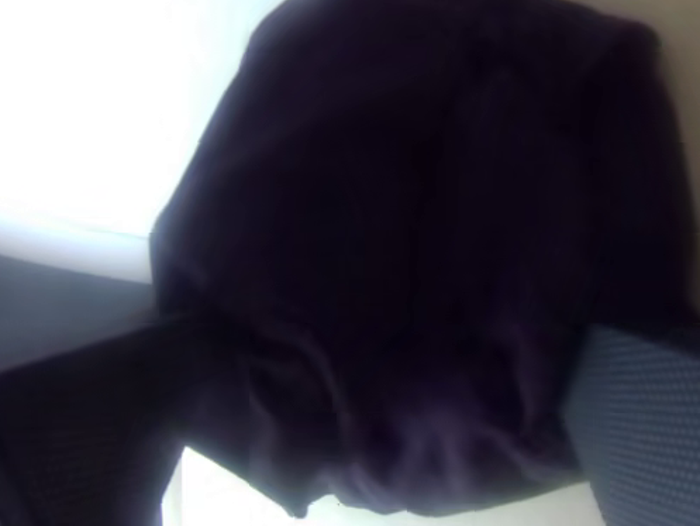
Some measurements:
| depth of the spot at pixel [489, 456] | 0.103 meters |
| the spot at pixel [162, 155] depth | 0.691 meters |
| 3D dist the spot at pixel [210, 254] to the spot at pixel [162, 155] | 0.663 meters |
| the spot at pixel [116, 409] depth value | 0.069 meters |
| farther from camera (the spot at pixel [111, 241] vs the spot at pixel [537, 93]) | the spot at pixel [111, 241] |
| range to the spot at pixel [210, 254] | 0.102 meters |
